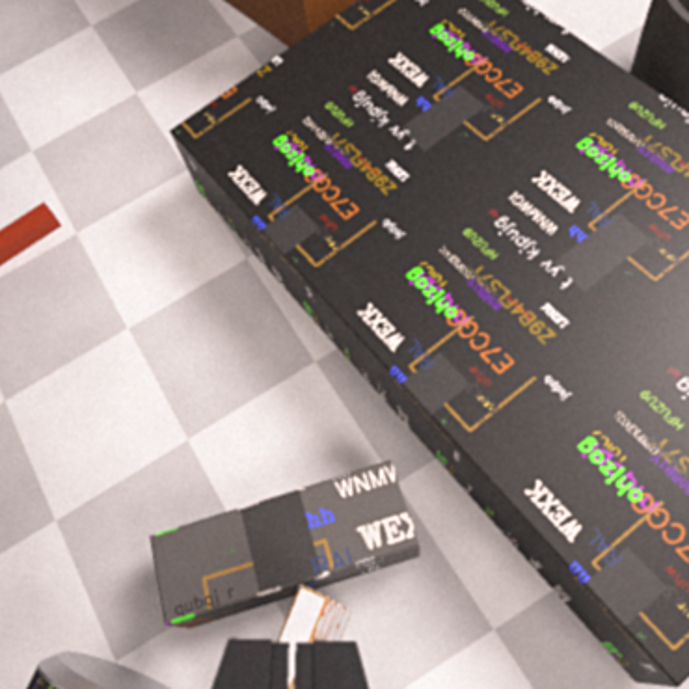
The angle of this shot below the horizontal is 65 degrees.
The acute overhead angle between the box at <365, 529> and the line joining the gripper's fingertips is 17 degrees.
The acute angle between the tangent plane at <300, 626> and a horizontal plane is 1 degree.
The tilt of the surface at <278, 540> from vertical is 90 degrees.
